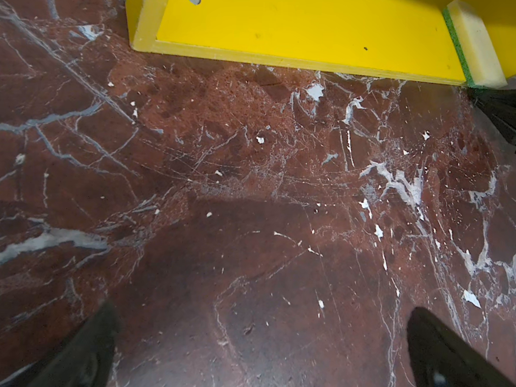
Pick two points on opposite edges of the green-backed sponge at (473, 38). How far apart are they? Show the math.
True span ~ 12.1 cm
Opposite edges: (459, 0), (491, 87)
Apparent span = sqrt((491 - 459)**2 + (87 - 0)**2) = 93 px
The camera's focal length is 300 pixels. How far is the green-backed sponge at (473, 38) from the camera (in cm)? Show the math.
Distance from the camera = focal length * true span / apparent span = 300 * 12.1 / 93 = 39.0 cm
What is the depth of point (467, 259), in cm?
30.8
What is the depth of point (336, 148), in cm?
25.8
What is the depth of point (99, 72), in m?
0.175
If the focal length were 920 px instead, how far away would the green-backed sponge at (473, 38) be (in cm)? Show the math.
Distance from the camera = focal length * true span / apparent span = 920 * 12.1 / 93 = 119.7 cm
